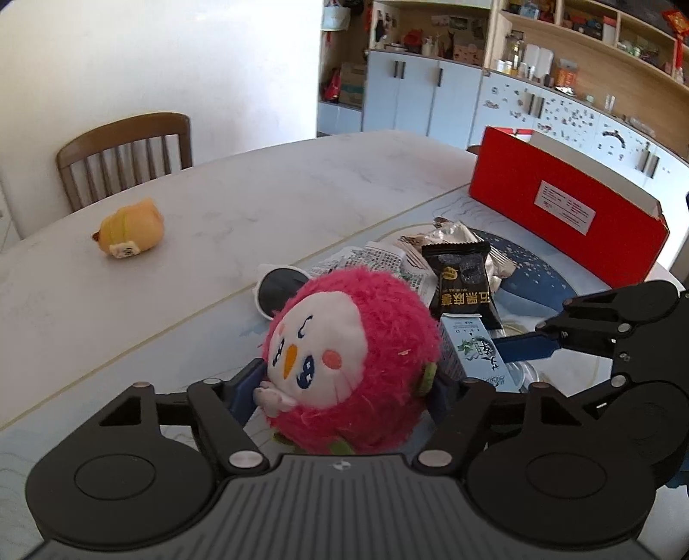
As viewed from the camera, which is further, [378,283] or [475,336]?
[475,336]

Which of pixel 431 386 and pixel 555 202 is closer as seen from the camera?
pixel 431 386

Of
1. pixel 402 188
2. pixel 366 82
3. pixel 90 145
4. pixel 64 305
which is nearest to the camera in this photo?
pixel 64 305

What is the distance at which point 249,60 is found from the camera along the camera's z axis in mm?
933

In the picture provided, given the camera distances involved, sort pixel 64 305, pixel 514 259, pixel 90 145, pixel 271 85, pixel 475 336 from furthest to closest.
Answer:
pixel 271 85
pixel 90 145
pixel 514 259
pixel 64 305
pixel 475 336

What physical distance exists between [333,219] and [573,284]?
28.7 centimetres

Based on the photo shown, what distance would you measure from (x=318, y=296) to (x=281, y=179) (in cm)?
33.5

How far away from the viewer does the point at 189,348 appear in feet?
0.675

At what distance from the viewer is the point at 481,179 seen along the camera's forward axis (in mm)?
409

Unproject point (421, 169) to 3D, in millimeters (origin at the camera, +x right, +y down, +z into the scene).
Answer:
(133, -197, 503)

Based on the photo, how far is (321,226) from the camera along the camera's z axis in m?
0.336

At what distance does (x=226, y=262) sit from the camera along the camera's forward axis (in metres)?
0.281

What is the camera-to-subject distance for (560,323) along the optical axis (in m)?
0.160

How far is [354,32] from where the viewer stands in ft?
7.424

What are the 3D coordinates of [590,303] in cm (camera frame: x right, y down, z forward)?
(15.3, 1.0, 15.4)

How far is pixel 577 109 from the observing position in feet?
4.289

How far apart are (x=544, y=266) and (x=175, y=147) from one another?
39.05 inches

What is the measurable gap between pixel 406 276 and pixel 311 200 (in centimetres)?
18.7

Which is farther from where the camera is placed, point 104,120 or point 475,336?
point 104,120

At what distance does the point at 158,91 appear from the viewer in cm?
77.7

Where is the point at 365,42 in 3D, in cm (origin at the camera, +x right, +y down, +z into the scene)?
(20.9, -211.8, 219.4)

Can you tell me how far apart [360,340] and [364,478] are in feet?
0.201

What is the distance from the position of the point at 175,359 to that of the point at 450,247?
0.219 meters
